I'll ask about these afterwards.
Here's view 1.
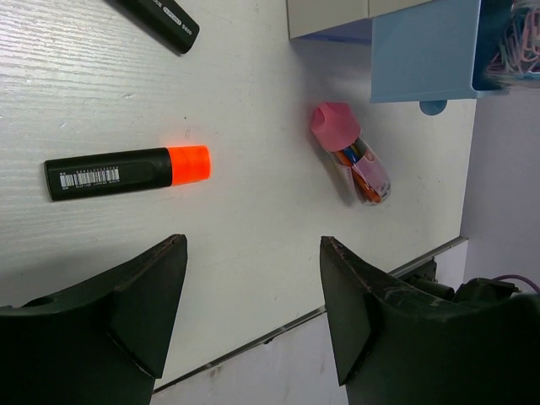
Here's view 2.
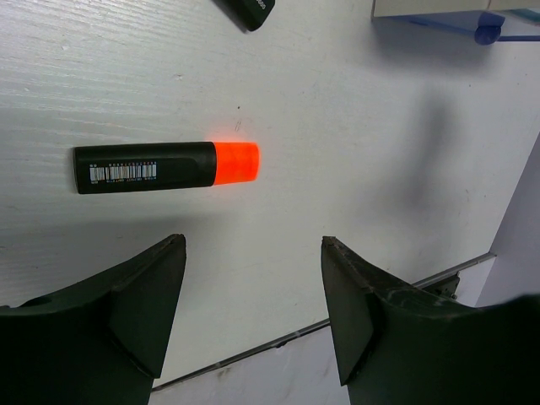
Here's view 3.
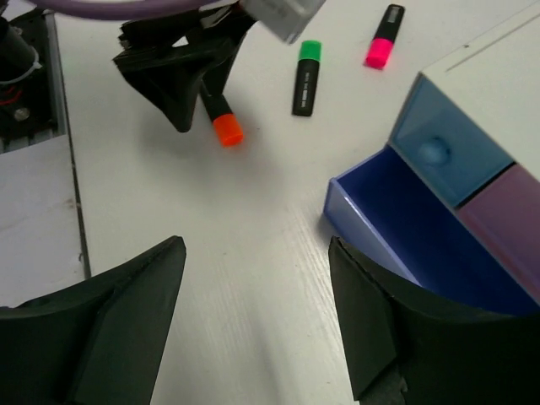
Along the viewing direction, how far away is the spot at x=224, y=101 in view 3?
I'd say 38.7 cm.
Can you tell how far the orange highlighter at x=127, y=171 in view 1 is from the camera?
Depth: 21.1 cm.
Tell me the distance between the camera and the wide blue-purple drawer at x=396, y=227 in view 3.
Roughly 33.0 cm from the viewpoint.
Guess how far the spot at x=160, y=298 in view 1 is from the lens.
Somewhere near 11.2 cm.
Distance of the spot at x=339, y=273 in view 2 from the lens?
Looks like 11.1 cm.
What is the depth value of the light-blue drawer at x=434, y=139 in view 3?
The depth is 22.6 cm.
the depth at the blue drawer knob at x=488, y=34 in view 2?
Somewhere near 28.0 cm.
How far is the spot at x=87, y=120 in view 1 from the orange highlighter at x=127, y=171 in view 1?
About 3.9 cm, straight-line.
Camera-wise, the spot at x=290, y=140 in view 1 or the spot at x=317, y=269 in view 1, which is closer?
the spot at x=290, y=140 in view 1
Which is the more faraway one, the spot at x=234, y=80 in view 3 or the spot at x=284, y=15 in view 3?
The spot at x=234, y=80 in view 3 is the more distant one.
